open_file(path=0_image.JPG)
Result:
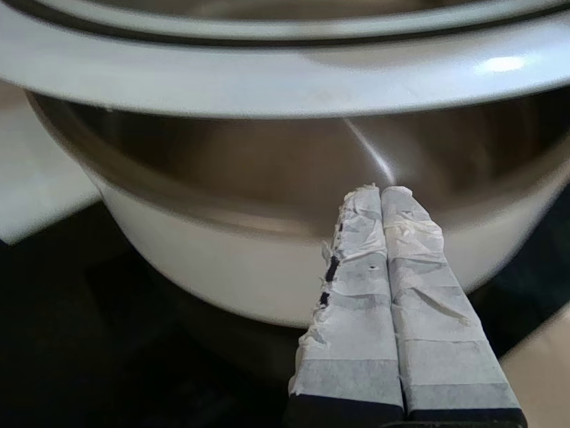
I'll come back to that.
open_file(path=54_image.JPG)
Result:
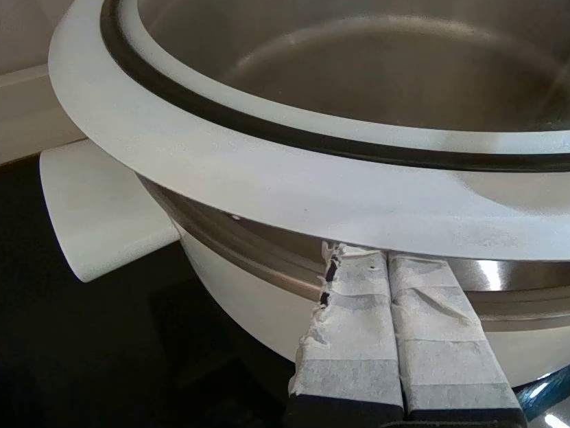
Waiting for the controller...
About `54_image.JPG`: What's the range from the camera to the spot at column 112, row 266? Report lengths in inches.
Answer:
8.4 inches.
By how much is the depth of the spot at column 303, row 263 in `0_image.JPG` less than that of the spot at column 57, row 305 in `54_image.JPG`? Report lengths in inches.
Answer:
3.6 inches.
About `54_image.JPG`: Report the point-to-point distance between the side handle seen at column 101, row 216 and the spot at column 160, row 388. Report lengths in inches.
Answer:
3.9 inches.
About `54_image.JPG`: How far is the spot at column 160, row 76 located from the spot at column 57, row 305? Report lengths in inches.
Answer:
7.8 inches.
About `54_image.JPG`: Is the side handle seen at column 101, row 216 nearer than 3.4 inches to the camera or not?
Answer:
No.
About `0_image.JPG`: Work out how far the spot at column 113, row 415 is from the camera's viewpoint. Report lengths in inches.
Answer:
9.4 inches.
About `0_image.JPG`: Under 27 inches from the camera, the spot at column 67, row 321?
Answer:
Yes.
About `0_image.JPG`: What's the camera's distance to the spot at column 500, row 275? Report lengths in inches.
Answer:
10.5 inches.
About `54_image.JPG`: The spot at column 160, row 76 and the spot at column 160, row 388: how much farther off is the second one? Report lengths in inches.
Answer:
4.1 inches.
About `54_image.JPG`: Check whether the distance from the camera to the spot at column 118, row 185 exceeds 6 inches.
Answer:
Yes.
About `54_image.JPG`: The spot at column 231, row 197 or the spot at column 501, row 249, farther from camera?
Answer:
The spot at column 231, row 197.
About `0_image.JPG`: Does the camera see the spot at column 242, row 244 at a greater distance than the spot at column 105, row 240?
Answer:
No.
